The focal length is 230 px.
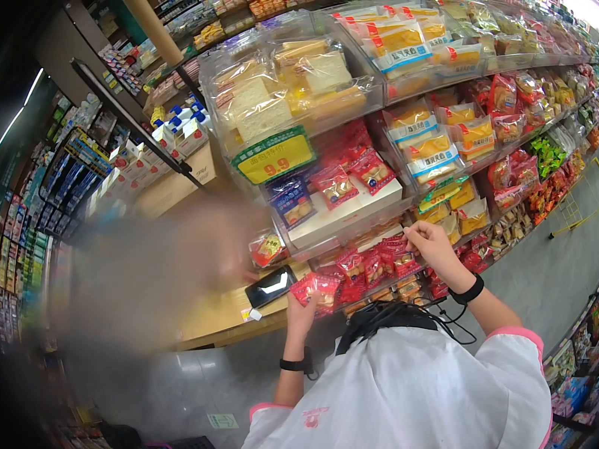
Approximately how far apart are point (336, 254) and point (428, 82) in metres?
0.49

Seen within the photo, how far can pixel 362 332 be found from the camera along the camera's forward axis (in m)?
0.46

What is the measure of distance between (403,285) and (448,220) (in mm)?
261

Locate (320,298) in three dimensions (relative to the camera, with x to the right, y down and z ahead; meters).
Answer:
(0.046, 0.174, 0.524)

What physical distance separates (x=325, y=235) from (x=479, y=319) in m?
0.38

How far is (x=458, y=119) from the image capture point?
0.43 meters

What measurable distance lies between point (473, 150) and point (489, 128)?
0.08 metres

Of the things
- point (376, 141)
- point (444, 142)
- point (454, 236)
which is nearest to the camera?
point (444, 142)

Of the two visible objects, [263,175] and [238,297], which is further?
[238,297]

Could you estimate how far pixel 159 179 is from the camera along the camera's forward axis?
2.196ft

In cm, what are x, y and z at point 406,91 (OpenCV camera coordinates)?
(19.6, -24.8, 34.5)

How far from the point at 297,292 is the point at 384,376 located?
32.5 centimetres

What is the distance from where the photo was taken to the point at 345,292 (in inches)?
25.34

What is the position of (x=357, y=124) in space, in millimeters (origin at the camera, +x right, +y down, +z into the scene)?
(139, -247, 521)

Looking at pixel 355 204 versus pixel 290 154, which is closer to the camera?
pixel 290 154

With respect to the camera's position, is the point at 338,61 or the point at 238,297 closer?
the point at 338,61

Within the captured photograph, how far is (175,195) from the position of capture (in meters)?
0.59

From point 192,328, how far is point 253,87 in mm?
757

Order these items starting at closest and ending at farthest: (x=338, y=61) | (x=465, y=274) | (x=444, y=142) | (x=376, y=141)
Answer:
(x=465, y=274)
(x=338, y=61)
(x=444, y=142)
(x=376, y=141)

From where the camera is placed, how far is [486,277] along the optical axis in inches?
47.83

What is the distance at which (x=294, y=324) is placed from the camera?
0.46 m

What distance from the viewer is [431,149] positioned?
0.42 m

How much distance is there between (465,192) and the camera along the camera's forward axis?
22.37 inches
